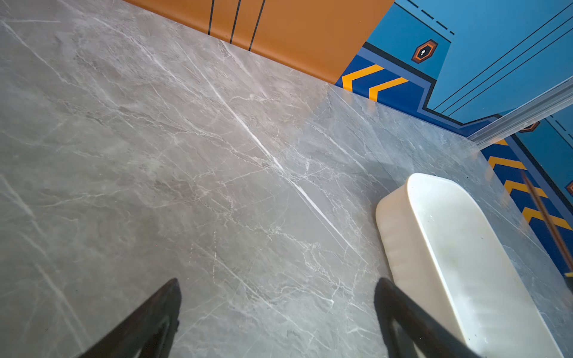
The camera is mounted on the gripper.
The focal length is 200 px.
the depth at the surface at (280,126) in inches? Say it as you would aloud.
Twelve inches.
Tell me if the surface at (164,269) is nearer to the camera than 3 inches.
No.
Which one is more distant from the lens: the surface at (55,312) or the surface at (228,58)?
The surface at (228,58).
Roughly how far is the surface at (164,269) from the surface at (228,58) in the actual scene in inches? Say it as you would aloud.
Twelve inches.
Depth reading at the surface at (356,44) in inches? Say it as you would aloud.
Sixteen inches.
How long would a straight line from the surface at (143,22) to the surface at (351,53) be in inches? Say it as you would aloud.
Fourteen inches.
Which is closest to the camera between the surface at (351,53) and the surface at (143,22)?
The surface at (143,22).
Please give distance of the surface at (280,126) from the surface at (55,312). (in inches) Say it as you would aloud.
Eleven inches.
